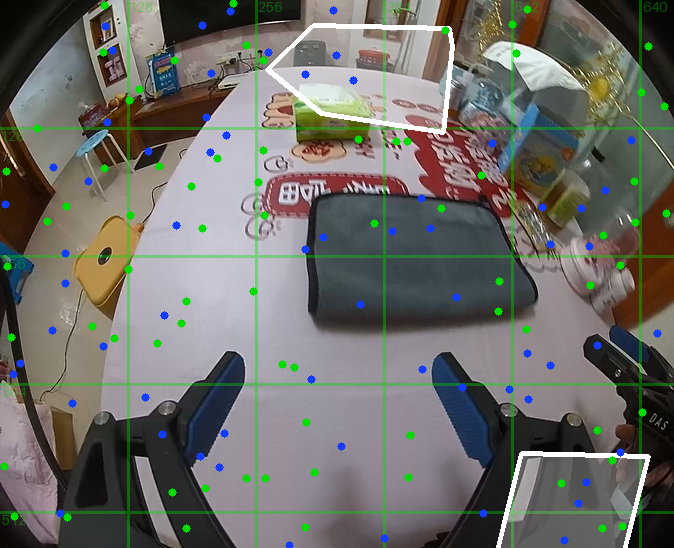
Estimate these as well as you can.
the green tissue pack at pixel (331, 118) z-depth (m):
0.381
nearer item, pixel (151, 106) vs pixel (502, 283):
pixel (502, 283)
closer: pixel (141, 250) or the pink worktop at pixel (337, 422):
pink worktop at pixel (337, 422)
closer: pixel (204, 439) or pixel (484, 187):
pixel (204, 439)
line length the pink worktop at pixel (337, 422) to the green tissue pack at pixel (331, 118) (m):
0.447
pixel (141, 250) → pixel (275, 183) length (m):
0.229
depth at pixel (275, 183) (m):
0.365
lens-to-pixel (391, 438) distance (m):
0.222
